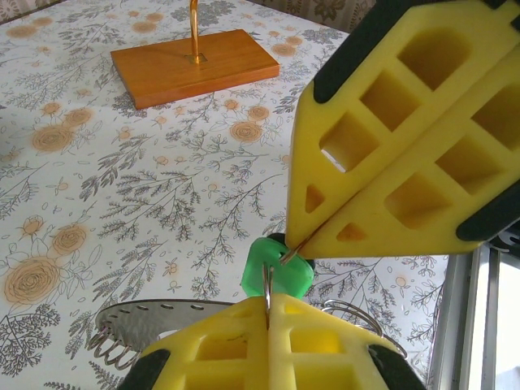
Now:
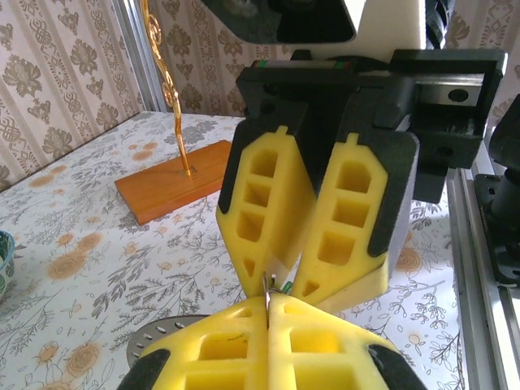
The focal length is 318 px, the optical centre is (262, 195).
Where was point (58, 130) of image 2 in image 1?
out of view
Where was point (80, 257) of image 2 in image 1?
[68, 133]
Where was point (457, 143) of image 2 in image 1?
moved
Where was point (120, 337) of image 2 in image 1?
[109, 225]
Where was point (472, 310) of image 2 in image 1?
[460, 266]
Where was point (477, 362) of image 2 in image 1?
[451, 312]
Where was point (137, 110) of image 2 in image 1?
out of view
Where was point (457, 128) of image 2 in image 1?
moved
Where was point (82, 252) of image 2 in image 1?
[70, 127]
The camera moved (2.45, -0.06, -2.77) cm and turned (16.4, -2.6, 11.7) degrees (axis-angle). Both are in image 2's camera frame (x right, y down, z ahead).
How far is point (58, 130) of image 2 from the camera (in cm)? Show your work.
Match in image 1: out of view, so can't triangulate
Depth by eye ≈ 64.6 cm
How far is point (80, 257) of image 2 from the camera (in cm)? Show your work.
Match in image 1: (68, 133)
Lens distortion: small
Without the rotation = (68, 133) rotated by (-16.4, 2.6, -11.7) degrees = (88, 263)
Parallax in x = 88 - 80 = 8 px, too small to triangulate
Depth by eye ≈ 39.8 cm
